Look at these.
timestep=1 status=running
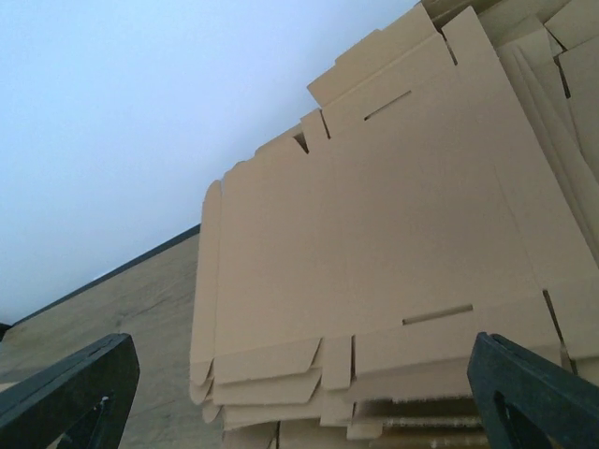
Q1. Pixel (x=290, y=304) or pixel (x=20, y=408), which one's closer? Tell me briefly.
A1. Pixel (x=20, y=408), I think.

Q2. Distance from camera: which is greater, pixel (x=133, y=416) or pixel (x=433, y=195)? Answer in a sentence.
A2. Pixel (x=133, y=416) is farther.

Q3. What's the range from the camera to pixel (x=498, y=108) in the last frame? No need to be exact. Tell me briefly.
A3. Around 28 cm.

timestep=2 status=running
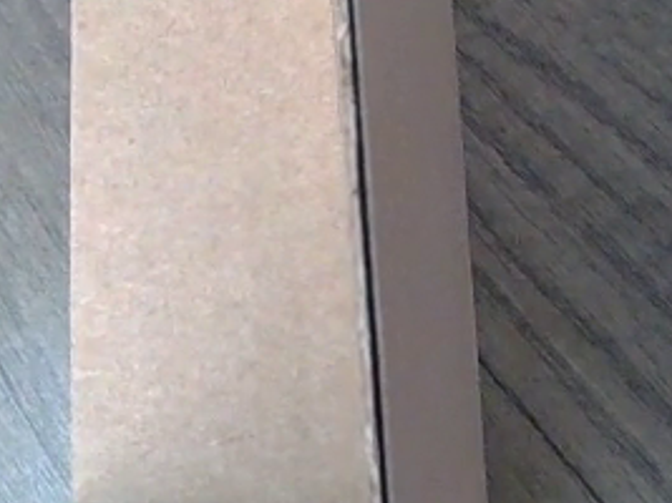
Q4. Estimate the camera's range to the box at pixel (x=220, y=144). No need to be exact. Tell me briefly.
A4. Approximately 10 cm.

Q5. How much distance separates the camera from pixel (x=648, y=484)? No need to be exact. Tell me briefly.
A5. 21 cm or so.

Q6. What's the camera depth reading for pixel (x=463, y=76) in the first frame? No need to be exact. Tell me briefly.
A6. Roughly 30 cm.

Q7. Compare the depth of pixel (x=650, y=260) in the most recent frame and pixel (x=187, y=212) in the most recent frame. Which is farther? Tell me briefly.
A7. Pixel (x=650, y=260) in the most recent frame, I'd say.

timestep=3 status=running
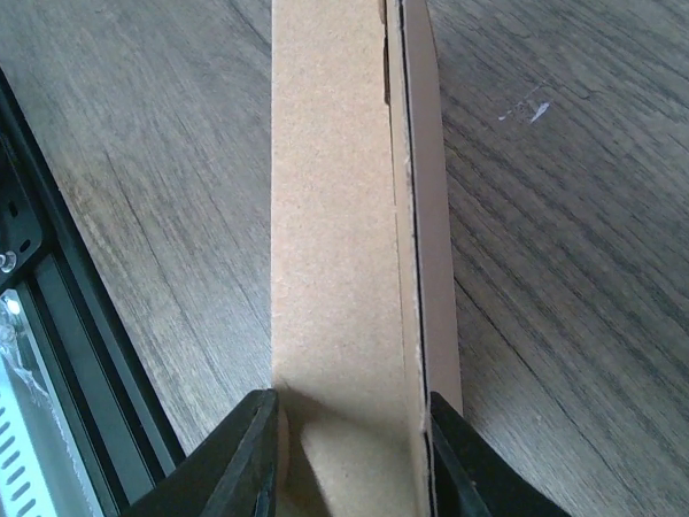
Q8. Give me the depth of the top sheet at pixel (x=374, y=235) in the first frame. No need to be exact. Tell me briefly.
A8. Depth: 31 cm.

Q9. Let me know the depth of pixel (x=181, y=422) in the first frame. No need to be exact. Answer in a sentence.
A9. It's roughly 38 cm from the lens.

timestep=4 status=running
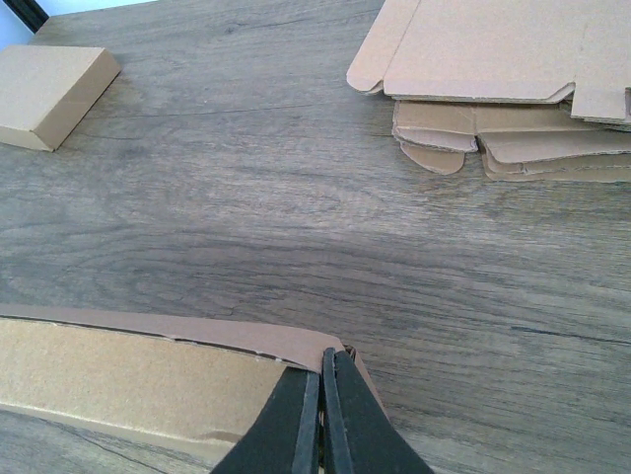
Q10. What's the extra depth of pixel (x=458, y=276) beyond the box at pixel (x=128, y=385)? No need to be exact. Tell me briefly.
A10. by 13 cm

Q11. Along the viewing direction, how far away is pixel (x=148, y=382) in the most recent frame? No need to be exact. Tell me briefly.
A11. Approximately 11 cm.

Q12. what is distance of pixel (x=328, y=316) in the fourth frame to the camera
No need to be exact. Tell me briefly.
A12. 25 cm, roughly.

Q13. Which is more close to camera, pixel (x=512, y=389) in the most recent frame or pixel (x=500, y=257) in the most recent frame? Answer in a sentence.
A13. That would be pixel (x=512, y=389) in the most recent frame.

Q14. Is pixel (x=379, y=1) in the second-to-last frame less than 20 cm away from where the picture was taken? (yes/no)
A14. Yes.

